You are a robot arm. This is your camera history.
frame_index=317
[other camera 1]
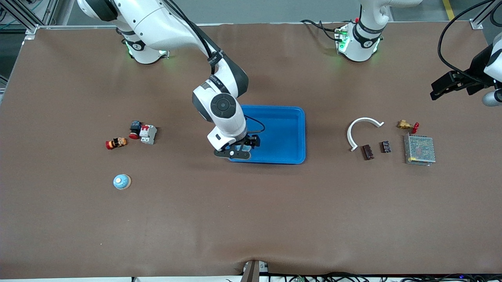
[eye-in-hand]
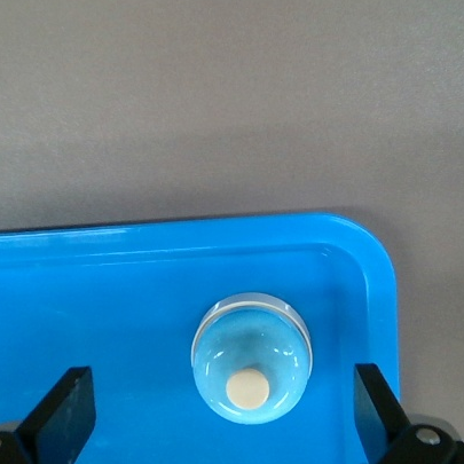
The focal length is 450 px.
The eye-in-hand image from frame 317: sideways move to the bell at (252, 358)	Right by 1.1 cm.
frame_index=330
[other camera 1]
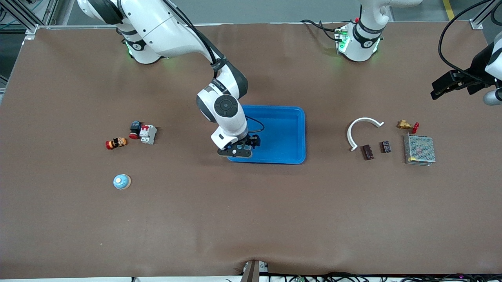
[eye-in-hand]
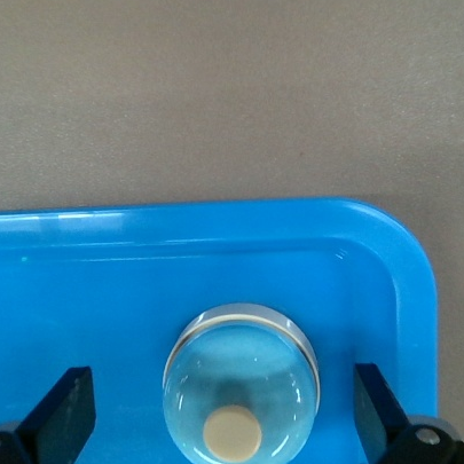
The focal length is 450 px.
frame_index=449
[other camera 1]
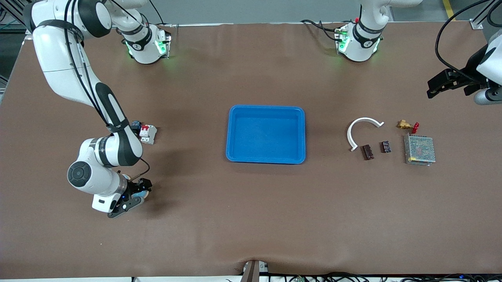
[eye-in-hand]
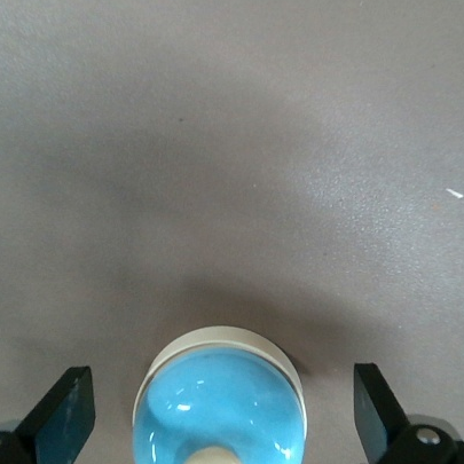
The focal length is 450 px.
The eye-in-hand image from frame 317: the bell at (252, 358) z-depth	20.6 cm.
